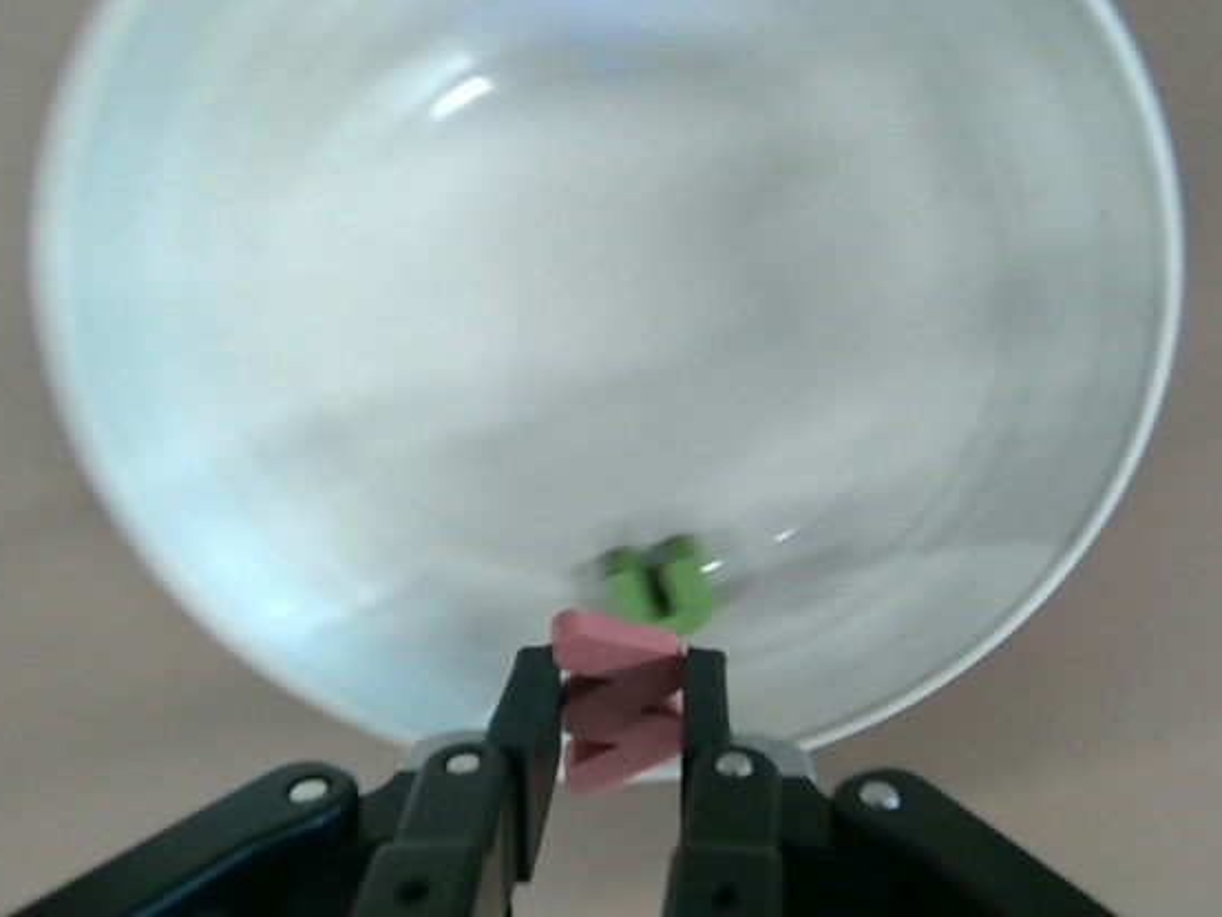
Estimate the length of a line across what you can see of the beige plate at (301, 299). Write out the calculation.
True size ≈ 19.6 cm
Edge pixels: (36, 302), (1178, 302)
Size in the image = 1178 - 36 = 1142 px
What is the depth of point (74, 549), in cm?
19.4
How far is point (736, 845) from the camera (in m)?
0.096
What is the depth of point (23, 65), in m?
0.148
